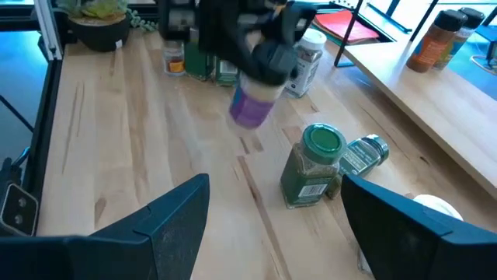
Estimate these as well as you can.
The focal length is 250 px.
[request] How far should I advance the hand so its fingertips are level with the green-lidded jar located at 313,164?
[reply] ~5.1in.
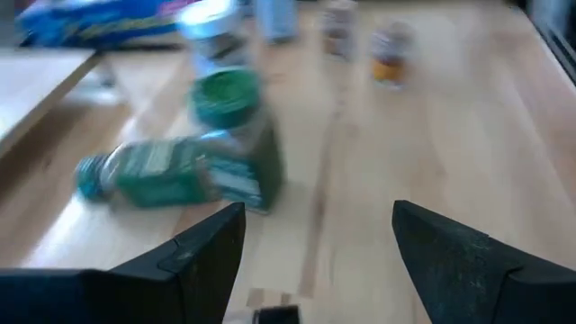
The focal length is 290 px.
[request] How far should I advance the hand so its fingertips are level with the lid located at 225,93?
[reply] ~2.8in.
